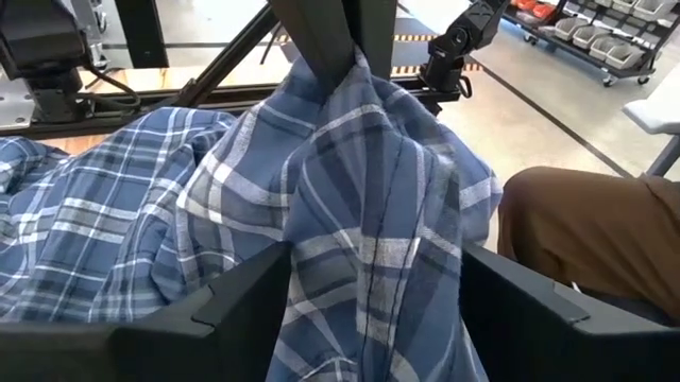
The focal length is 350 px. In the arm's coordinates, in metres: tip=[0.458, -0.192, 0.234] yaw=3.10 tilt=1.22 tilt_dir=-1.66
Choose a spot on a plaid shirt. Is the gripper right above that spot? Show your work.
Plaid shirt: at (361, 212)
Spot straight below the gripper: (374, 254)
Gap right in the image: about -0.009 m
Gap up in the image: about -0.005 m (measured in the arm's xy plane; from this camera angle, the point appears above the landing spot)
Image right, in the arm's axes = (cos(yaw), sin(yaw)) = (cos(3.10), sin(3.10)) = (-0.999, 0.042)
Image up, in the arm's axes = (-sin(yaw), cos(yaw)) = (-0.042, -0.999)
Move = gap right * image right + gap up * image up = -0.009 * (-0.999, 0.042) + (-0.005) * (-0.042, -0.999) = (0.009, 0.005) m
Goal = tip + move = (0.458, -0.192) + (0.009, 0.005) = (0.467, -0.187) m
Length of the move = sqrt(0.009^2 + 0.005^2) = 0.010 m
Lined up (within 0.02 m)? 0.010 < 0.02, so yes
